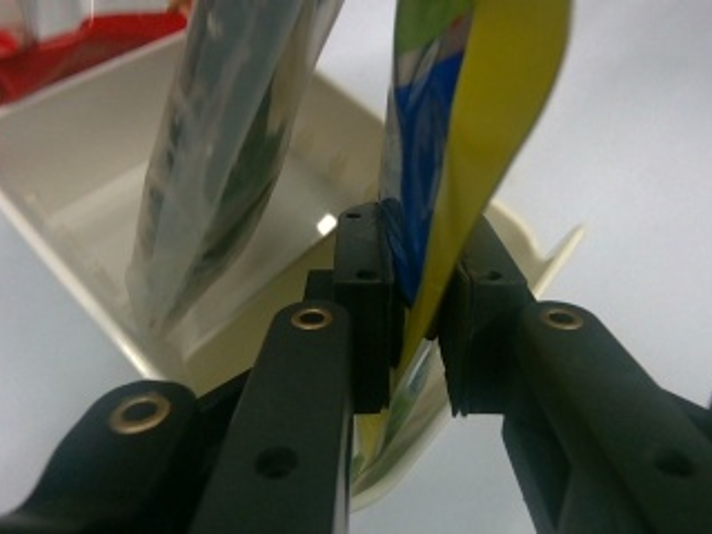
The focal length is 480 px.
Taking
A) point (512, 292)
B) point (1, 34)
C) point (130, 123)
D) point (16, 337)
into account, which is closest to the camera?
point (512, 292)

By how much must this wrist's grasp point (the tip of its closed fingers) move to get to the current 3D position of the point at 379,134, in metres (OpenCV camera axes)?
(0.002, -0.056, 0.113)

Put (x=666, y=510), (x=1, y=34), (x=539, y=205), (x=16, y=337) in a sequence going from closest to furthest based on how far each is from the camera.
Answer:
(x=666, y=510) → (x=1, y=34) → (x=16, y=337) → (x=539, y=205)

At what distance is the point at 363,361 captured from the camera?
0.283ft

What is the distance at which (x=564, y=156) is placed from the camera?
290 millimetres

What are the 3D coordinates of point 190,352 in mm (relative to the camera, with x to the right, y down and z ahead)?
(-70, 36, 207)

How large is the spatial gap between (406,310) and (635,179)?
26.1 centimetres

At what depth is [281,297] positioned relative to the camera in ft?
0.732

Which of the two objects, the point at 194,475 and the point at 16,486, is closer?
the point at 194,475

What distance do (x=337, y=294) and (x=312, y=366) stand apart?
19 mm

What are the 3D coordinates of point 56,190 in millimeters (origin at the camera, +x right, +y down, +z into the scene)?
(-137, -35, 225)

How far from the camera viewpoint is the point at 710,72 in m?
0.352

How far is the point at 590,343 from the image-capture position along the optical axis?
69 mm

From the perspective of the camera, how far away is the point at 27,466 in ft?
0.593

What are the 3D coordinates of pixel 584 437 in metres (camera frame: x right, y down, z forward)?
(0.027, 0.020, 0.055)

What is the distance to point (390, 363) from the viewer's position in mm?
89

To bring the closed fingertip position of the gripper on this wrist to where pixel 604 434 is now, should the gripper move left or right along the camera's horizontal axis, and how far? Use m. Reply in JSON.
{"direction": "right", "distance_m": 0.019}

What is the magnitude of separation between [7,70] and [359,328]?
0.176 m

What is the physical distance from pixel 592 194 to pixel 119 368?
0.262 m

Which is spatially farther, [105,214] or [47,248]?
[105,214]

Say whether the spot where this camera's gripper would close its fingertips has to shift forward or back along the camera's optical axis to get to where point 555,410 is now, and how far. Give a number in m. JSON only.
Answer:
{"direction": "back", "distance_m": 0.045}

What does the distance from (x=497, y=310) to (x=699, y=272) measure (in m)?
0.239

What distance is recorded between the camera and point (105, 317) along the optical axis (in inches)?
4.59

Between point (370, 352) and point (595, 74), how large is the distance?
0.338m

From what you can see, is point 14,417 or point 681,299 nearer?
point 14,417

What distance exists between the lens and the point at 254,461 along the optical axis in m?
0.053

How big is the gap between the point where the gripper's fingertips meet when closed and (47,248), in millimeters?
89
